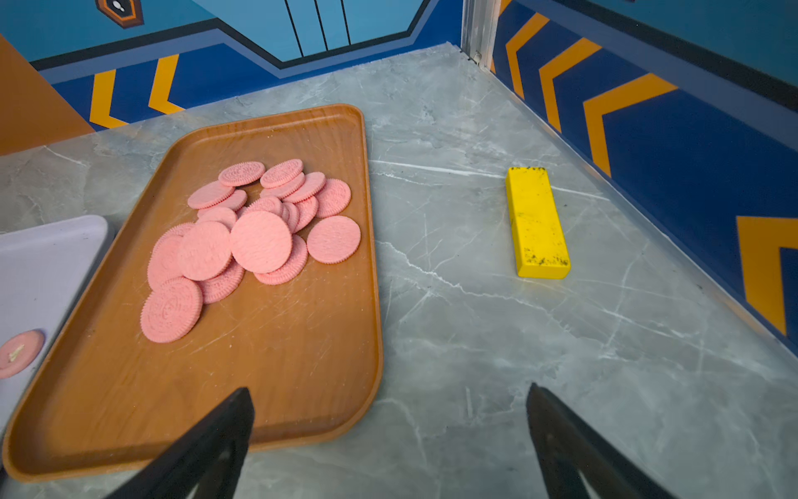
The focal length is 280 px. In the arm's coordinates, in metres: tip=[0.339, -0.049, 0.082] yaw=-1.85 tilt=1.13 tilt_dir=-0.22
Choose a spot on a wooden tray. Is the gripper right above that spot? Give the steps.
Wooden tray: pixel (117, 394)
Going straight down, the gripper lands at: (406, 431)
Gap right in the image ~ -0.184 m
Gap up in the image ~ 0.017 m
Image right, in the arm's axes = (cos(yaw), sin(yaw)) = (cos(-1.85), sin(-1.85)) = (-0.276, -0.961)
Image up, in the arm's axes = (-sin(yaw), cos(yaw)) = (0.961, -0.276)
Move = gap right * image right + gap up * image up = -0.184 * (-0.276, -0.961) + 0.017 * (0.961, -0.276) = (0.067, 0.172) m
Goal = tip + move = (0.339, -0.049) + (0.067, 0.172) = (0.406, 0.123) m
Distance to move = sqrt(0.067**2 + 0.172**2) = 0.185 m
Lined up (within 0.02 m)? 0.185 >= 0.02, so no
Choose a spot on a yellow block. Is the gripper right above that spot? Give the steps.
Yellow block: pixel (538, 238)
Going straight down, the gripper lands at: (406, 431)
Gap right in the image ~ 0.096 m
Gap up in the image ~ 0.105 m
Image right, in the arm's axes = (cos(yaw), sin(yaw)) = (cos(-1.85), sin(-1.85)) = (-0.276, -0.961)
Image up, in the arm's axes = (-sin(yaw), cos(yaw)) = (0.961, -0.276)
Move = gap right * image right + gap up * image up = 0.096 * (-0.276, -0.961) + 0.105 * (0.961, -0.276) = (0.074, -0.121) m
Goal = tip + move = (0.339, -0.049) + (0.074, -0.121) = (0.413, -0.170) m
Distance to move = sqrt(0.074**2 + (-0.121)**2) = 0.142 m
Lined up (within 0.02 m)? 0.142 >= 0.02, so no
